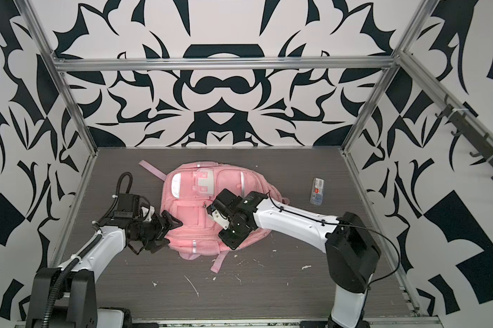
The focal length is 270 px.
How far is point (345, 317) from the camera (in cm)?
62.0
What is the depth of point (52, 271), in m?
0.449
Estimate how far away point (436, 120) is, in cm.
79.7
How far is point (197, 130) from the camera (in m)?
1.221
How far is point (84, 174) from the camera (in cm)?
121.9
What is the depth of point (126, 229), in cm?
65.0
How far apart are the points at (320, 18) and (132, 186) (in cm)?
80.7
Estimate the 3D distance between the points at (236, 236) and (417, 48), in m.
0.871
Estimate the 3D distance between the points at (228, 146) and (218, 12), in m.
0.587
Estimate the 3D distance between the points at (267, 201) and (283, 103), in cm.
63.5
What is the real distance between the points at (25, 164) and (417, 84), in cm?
125.1
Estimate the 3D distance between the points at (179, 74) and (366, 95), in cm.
76.0
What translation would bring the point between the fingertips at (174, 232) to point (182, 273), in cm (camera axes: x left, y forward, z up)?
-2.5, -0.3, -13.2
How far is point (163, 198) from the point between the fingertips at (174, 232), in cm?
15.8
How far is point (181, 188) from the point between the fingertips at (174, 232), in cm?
17.6
